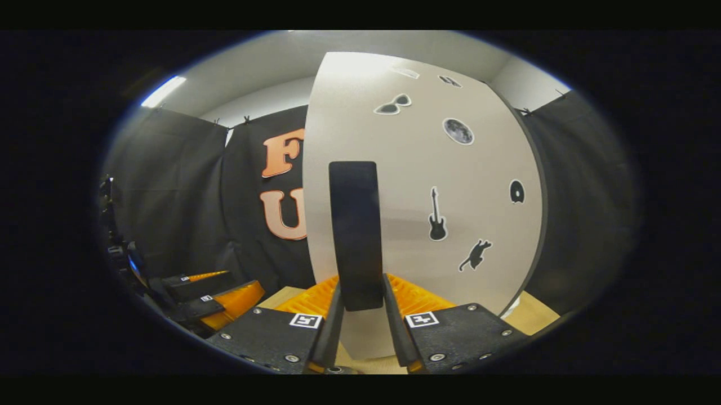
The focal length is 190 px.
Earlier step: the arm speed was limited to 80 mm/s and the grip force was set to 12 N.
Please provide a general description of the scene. A gripper with black and orange parts is positioned at a dark upright bar in front of a pale panel. The panel is decorated with dark stickers, including one shaped like a guitar and another shaped like sunglasses. Dark curtains surround the area, and lettering hangs behind the panel.
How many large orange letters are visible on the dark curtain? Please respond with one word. Two
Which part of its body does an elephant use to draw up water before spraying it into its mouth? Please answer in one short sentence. An elephant uses its trunk.
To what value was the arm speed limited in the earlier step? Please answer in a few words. 80 mm/s
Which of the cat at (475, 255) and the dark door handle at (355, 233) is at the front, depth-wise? dark door handle
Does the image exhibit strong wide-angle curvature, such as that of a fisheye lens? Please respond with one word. Yes
